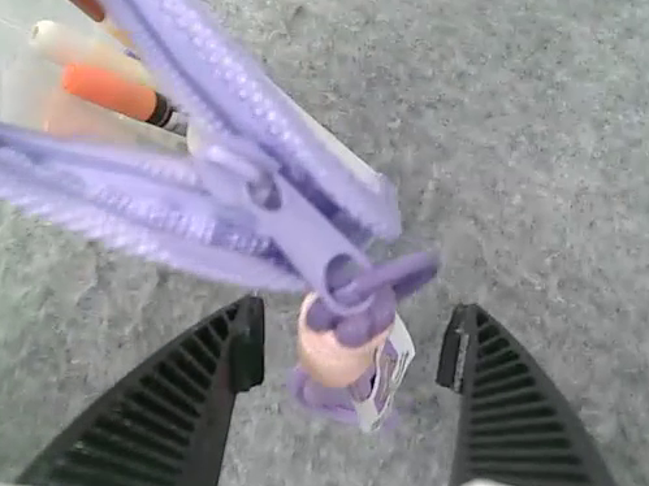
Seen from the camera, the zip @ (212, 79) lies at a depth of 10.7 centimeters.
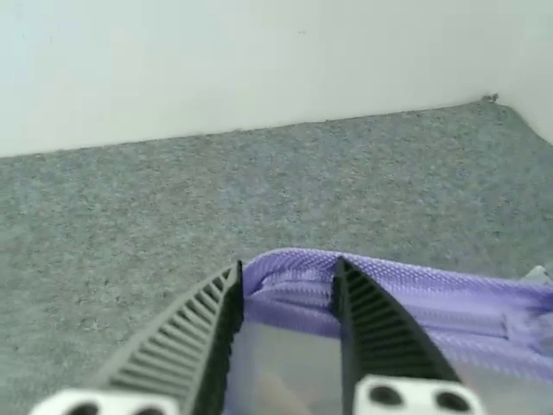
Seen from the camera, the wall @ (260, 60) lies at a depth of 47.1 centimeters.
